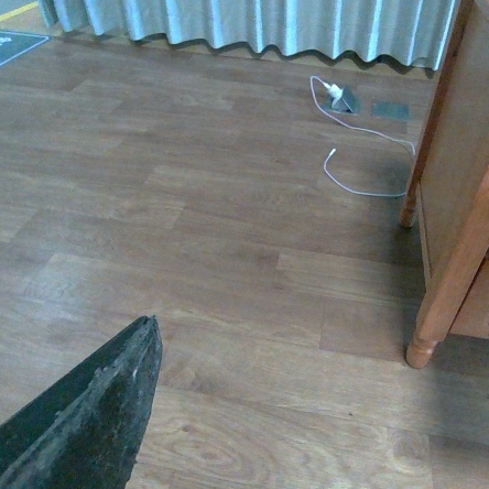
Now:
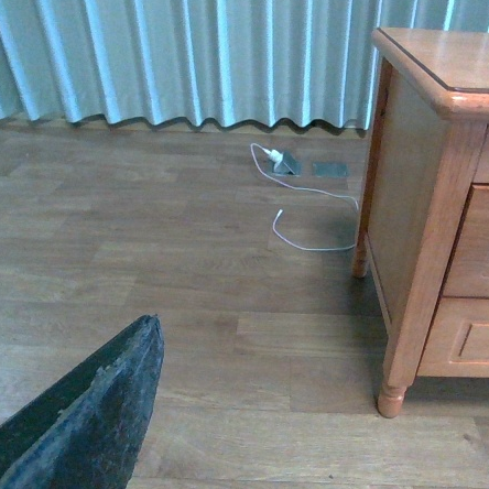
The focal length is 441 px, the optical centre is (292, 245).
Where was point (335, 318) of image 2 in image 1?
[375, 265]
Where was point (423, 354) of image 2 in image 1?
[459, 312]
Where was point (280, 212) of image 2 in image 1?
[333, 151]
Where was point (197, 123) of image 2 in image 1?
[258, 50]
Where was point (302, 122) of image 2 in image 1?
[367, 57]
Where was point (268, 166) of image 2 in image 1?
[326, 102]
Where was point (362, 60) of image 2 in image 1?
out of view
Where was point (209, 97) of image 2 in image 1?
[273, 23]
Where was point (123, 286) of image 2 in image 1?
[173, 211]
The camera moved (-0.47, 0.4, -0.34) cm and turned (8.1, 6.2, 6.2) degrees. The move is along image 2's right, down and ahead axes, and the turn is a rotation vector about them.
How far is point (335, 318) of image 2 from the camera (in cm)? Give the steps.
Same point in image 1: (375, 265)
Lens distortion: small
Corrected for the turn = (375, 265) rotated by (-8.1, -6.2, -6.2) degrees = (332, 321)
Disparity in x = 332 − 335 = -3 px, too small to triangulate
Estimated depth ≈ 87.7 cm
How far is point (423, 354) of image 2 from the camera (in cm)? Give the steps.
Same point in image 1: (459, 312)
Lens distortion: small
Corrected for the turn = (459, 312) rotated by (-8.1, -6.2, -6.2) degrees = (420, 358)
Disparity in y = 358 − 354 = 4 px, too small to triangulate
Estimated depth ≈ 58.7 cm
